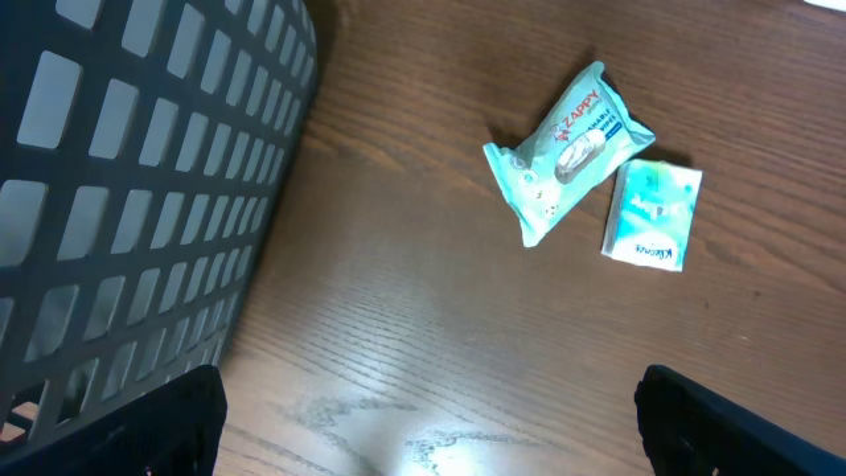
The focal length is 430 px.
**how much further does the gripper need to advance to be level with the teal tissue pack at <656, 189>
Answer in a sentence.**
Only counting the approach direction, the teal tissue pack at <656, 189> is forward of the fingertip plane by 219 millimetres.

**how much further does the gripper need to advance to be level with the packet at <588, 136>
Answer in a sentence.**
Only counting the approach direction, the packet at <588, 136> is forward of the fingertip plane by 228 millimetres.

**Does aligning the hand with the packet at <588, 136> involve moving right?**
yes

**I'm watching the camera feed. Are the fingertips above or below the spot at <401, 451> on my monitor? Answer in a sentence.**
In the photo, the fingertips are above the spot at <401, 451>.

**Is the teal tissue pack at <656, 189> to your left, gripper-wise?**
no

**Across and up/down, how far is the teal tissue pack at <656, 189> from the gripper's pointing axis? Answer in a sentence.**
To line the gripper up with the teal tissue pack at <656, 189> in its own frame, it should move 163 millimetres right and 30 millimetres down.

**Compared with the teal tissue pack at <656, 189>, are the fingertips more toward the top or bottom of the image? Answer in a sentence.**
The fingertips are closer to the bottom edge than the teal tissue pack at <656, 189>.

